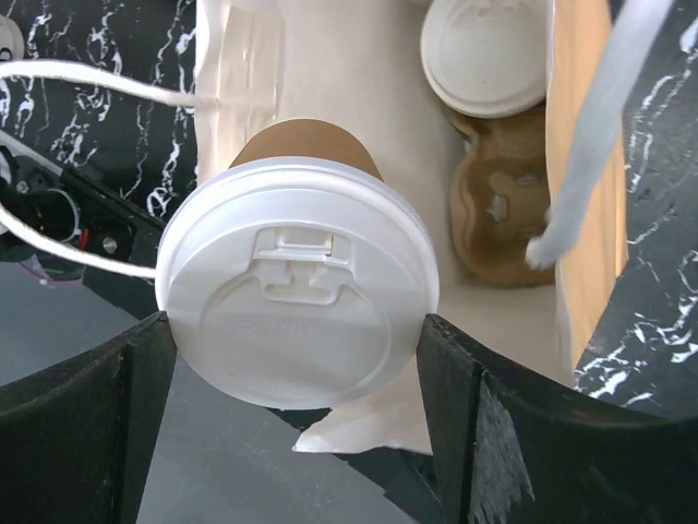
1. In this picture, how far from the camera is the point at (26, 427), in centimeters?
About 6.6 cm
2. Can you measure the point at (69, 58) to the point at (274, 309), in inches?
About 21.2 in
